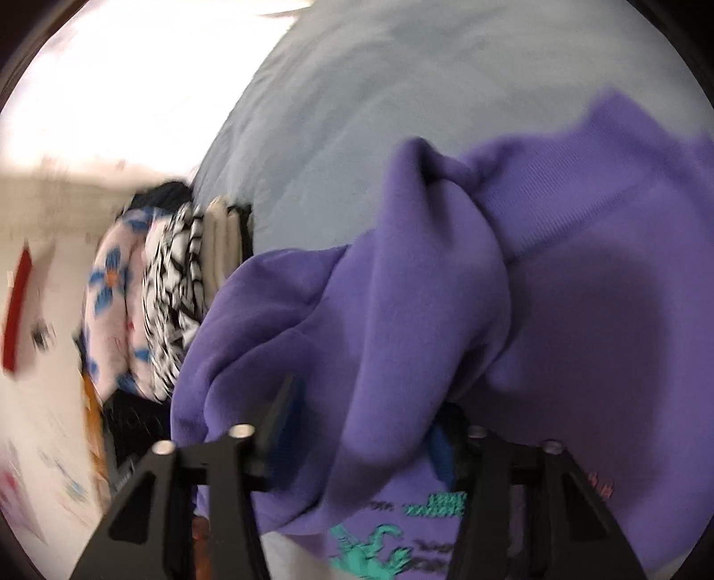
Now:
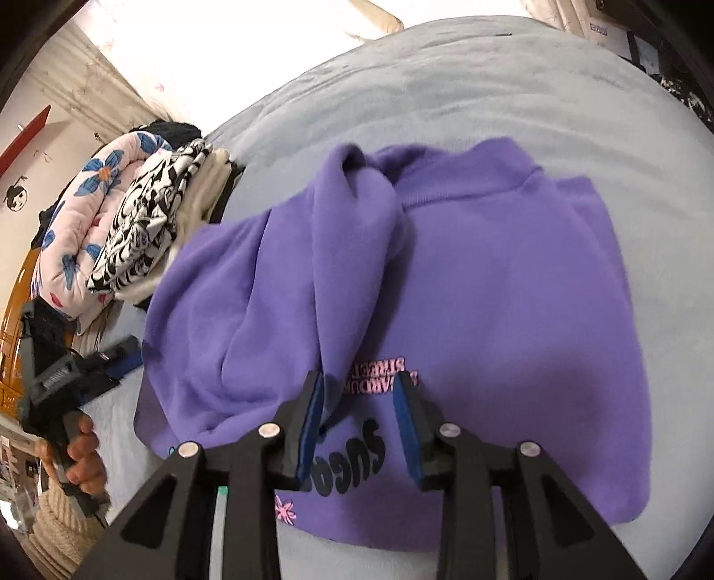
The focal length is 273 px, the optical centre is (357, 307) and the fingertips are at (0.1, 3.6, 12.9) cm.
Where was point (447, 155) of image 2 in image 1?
[551, 138]
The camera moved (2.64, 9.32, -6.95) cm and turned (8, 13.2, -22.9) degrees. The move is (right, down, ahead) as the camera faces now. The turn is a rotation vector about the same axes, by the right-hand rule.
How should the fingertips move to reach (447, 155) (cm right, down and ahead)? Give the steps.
In image 1: (551, 138)
Lens distortion: too large to triangulate
Depth by eye ≈ 19.0 cm
Right of the camera ≈ 7.4 cm
Down from the camera ≈ -12.4 cm
From the fingertips = (right, down, depth) - fingertips = (7.4, -12.4, 19.0) - (0.1, 3.6, 12.9) = (7.3, -16.0, 6.1) cm
Between the fingers? no
